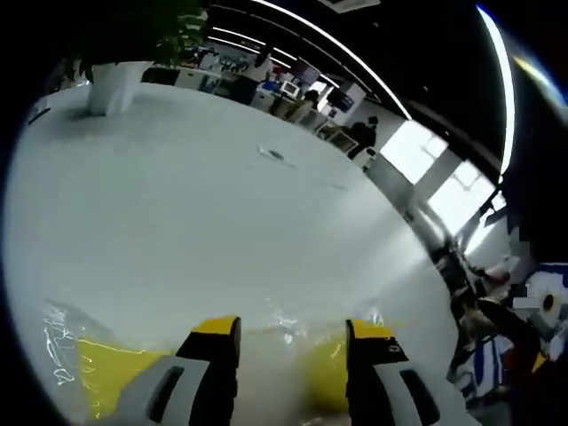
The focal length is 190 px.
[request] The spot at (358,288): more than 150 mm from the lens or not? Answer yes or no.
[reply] yes
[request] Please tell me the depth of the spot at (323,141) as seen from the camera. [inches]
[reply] 40.8 in or so.
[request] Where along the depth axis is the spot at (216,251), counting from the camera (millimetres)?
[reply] Estimated at 169 mm.
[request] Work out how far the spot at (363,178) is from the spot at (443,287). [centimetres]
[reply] Just about 62.2 cm.
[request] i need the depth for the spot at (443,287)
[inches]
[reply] About 20.4 in.
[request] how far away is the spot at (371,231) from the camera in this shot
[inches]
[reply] Maybe 16.6 in.
